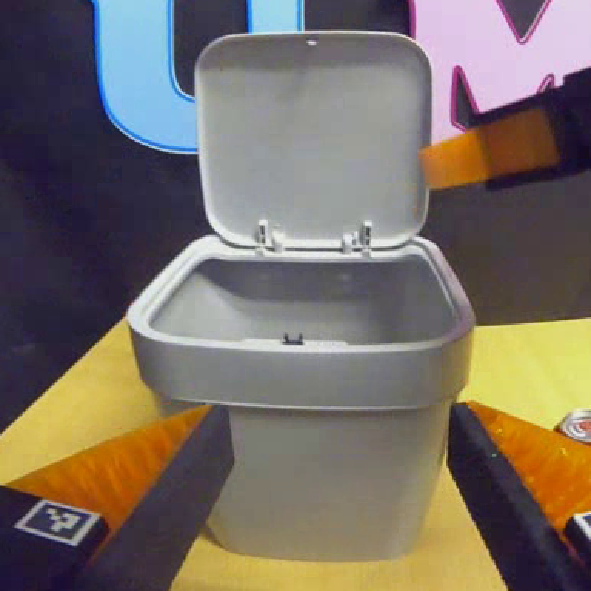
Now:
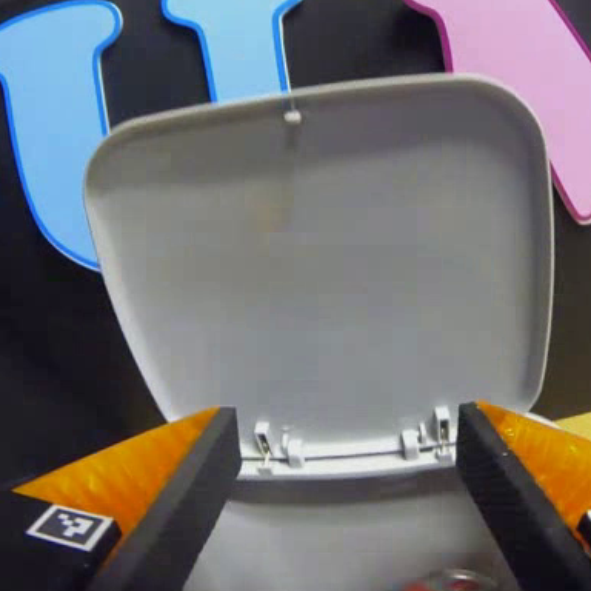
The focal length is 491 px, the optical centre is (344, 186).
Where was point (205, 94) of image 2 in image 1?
[246, 30]
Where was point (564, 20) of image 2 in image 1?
[502, 10]
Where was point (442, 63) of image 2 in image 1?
[407, 28]
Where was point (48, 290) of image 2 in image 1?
[96, 162]
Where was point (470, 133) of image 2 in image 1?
[392, 65]
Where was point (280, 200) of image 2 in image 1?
[297, 86]
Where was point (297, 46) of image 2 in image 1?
[312, 6]
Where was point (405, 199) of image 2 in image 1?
[356, 92]
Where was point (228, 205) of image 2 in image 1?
[271, 85]
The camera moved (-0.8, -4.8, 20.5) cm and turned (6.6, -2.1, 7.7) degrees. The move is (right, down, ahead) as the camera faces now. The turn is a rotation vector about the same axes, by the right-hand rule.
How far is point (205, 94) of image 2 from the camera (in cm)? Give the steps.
Match in image 1: (246, 30)
Lens distortion: too large to triangulate
Depth ~ 42.1 cm
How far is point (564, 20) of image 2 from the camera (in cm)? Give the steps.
Match in image 1: (502, 10)
Lens distortion: too large to triangulate
Depth ~ 40.5 cm
